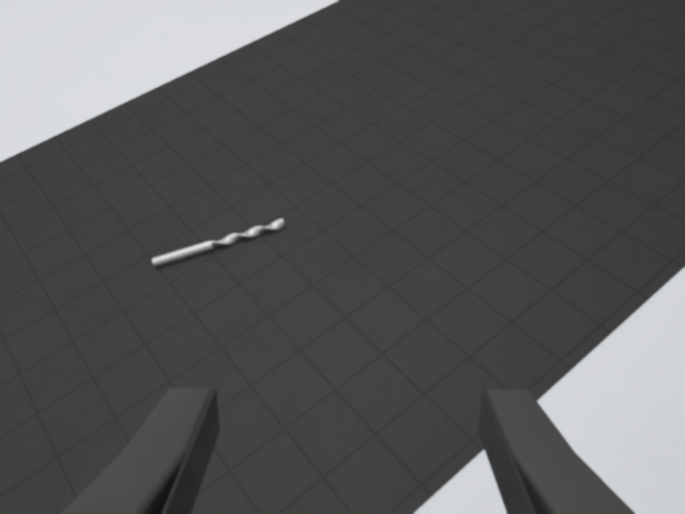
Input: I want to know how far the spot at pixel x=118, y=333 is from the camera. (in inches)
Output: 8 inches
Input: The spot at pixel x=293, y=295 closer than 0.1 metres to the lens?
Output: nope
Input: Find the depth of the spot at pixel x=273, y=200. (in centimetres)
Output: 25 centimetres
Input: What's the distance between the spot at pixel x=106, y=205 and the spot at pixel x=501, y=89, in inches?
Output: 7 inches
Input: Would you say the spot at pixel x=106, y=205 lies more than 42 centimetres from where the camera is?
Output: nope
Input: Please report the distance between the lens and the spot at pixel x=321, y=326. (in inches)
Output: 8 inches
